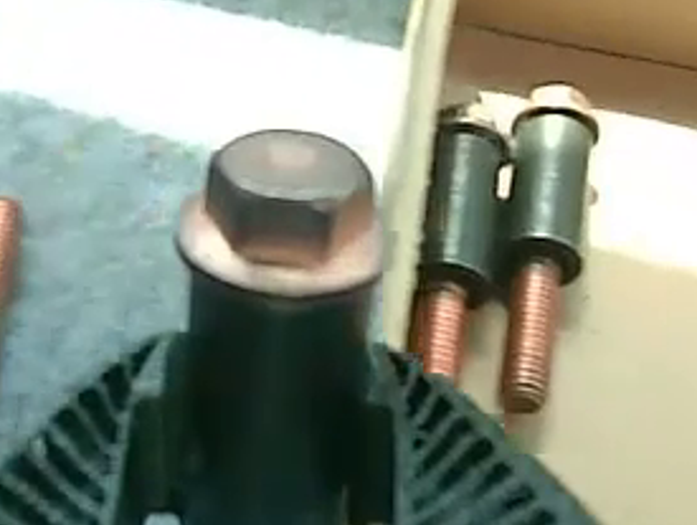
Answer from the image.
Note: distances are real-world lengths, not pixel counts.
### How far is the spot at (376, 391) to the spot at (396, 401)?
0.3 cm.

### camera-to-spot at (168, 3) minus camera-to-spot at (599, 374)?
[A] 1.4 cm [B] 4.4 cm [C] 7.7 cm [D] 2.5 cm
[B]

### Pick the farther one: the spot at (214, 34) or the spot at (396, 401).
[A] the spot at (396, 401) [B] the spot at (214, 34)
[B]

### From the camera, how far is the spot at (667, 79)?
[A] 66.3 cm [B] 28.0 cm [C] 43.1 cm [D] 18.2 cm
[B]

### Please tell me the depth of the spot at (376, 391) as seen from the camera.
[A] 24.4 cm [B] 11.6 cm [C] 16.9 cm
[B]

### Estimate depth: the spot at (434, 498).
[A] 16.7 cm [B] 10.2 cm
[B]

